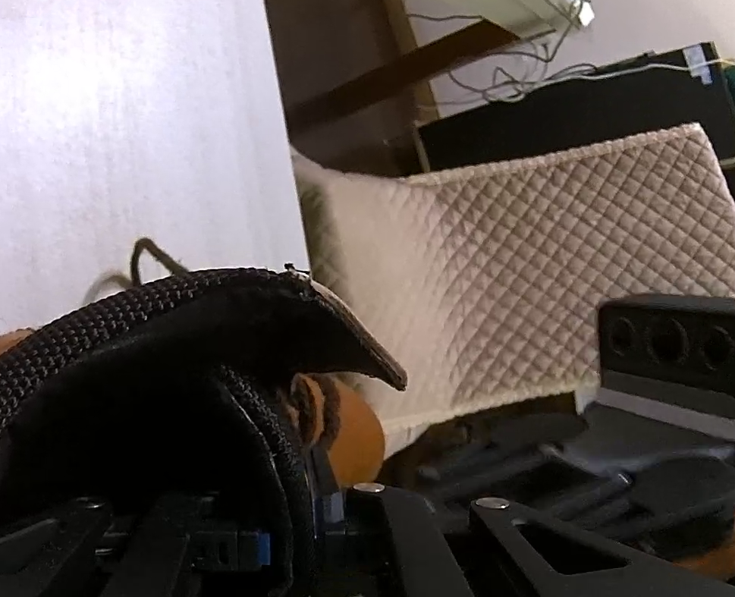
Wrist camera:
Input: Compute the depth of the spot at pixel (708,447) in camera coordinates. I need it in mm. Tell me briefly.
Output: It's about 188 mm away.
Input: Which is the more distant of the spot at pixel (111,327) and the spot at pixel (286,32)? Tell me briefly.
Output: That would be the spot at pixel (286,32).
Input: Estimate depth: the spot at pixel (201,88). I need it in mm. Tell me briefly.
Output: I'd say 294 mm.
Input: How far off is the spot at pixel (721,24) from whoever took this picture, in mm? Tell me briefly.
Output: The camera is 1202 mm from the spot at pixel (721,24).
